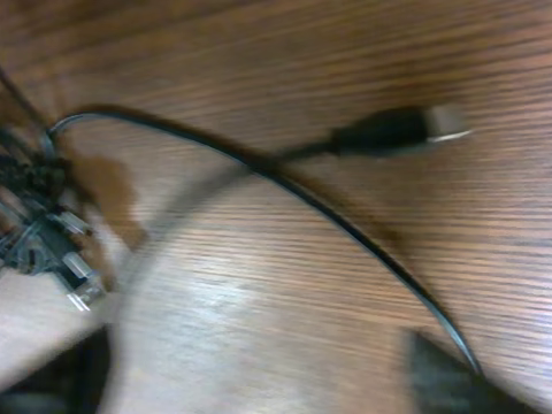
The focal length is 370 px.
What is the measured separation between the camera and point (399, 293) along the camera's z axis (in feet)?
0.402

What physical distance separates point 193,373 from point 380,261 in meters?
0.127

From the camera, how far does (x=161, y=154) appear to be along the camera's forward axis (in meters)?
0.151

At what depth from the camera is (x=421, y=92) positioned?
0.099m

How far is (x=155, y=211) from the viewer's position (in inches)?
6.46

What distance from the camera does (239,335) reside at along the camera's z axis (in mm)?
167

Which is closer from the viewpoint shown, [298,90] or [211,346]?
[298,90]

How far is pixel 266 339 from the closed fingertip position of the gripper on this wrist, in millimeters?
69

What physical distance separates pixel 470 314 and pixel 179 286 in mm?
121

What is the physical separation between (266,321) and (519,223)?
0.324ft

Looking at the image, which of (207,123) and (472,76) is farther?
(207,123)

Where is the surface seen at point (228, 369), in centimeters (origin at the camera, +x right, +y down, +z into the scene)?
(-2.3, 7.9, 18.0)

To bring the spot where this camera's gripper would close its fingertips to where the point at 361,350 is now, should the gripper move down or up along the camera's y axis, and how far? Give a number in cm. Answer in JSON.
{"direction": "down", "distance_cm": 1.8}

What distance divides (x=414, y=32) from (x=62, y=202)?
0.585ft

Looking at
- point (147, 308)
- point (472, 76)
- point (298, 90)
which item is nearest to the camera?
point (472, 76)

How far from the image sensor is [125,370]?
22.9 cm

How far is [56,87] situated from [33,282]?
0.149 metres

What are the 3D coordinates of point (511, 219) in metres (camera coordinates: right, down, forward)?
(0.062, 0.003, 0.100)

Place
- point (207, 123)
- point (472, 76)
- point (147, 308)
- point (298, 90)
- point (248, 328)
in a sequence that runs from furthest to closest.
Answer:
point (147, 308), point (248, 328), point (207, 123), point (298, 90), point (472, 76)

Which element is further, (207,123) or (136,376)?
(136,376)

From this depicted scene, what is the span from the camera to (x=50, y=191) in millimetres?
180

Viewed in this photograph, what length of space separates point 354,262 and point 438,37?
0.071m

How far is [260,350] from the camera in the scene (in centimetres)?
16.4

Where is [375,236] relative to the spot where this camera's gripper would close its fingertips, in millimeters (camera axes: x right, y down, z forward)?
(35, -25, 25)

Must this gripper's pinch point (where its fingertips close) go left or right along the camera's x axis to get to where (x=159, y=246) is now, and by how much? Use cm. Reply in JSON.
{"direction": "left", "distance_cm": 5.1}

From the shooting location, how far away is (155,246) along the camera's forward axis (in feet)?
0.567

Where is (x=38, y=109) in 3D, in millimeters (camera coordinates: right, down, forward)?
(-117, -48, 179)
